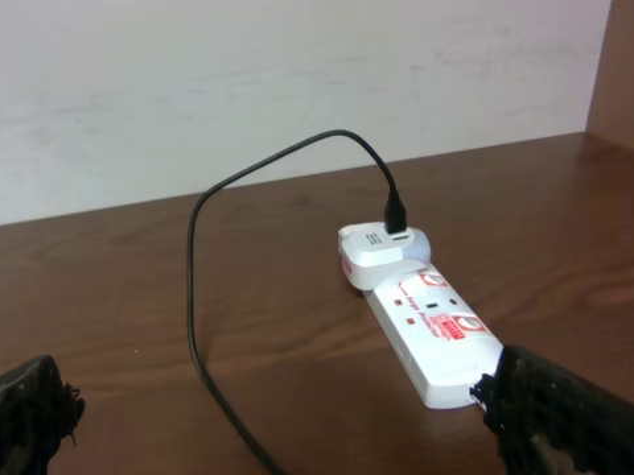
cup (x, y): Not visible
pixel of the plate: No plate in view
the white socket at pixel <429, 323> forward distance from tips along the gripper's axis: 18.1 centimeters
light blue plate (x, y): Not in this picture
